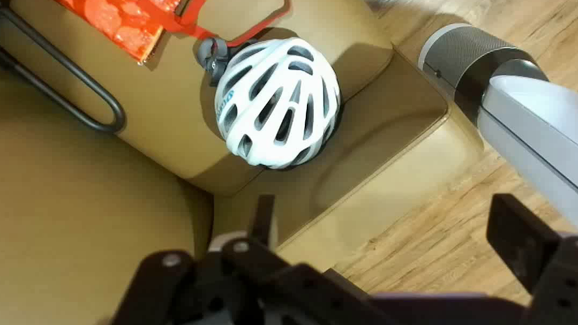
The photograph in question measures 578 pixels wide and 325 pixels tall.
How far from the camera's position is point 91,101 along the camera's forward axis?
74.3cm

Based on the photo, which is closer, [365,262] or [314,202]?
[314,202]

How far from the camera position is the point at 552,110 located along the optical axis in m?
0.539

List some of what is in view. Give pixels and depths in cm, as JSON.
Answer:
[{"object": "white ribbed helmet", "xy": [279, 102], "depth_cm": 60.2}, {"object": "dark U-shaped lock", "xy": [58, 78], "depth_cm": 72.4}]

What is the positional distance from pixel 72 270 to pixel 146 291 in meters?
0.578

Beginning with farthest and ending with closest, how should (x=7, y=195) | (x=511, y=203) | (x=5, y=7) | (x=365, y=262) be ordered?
(x=365, y=262)
(x=5, y=7)
(x=7, y=195)
(x=511, y=203)

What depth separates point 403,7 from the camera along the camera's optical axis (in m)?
0.905

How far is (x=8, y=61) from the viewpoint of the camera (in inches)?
28.13

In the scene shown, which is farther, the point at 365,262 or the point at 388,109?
the point at 365,262

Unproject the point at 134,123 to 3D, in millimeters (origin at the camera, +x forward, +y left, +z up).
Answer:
(759, 290, 73)

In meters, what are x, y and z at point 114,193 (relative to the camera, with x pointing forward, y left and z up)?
(0.724, 0.312, -0.056)

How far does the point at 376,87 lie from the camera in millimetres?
682

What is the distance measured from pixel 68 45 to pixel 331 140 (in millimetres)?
465

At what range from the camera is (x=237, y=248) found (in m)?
0.114

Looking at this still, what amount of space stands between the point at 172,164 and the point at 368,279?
902 millimetres

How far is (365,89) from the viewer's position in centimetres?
70.9

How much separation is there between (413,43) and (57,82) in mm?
762

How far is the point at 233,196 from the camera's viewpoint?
2.841 ft
